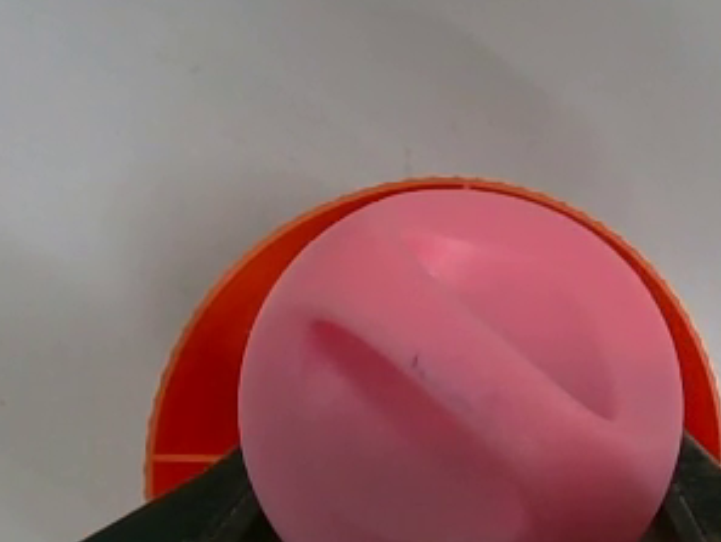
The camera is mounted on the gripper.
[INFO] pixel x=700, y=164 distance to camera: 345mm
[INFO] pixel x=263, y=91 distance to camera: 344mm
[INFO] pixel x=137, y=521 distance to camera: 98mm
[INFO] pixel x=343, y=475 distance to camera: 93mm
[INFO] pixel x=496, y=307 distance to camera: 89mm
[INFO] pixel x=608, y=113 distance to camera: 346mm
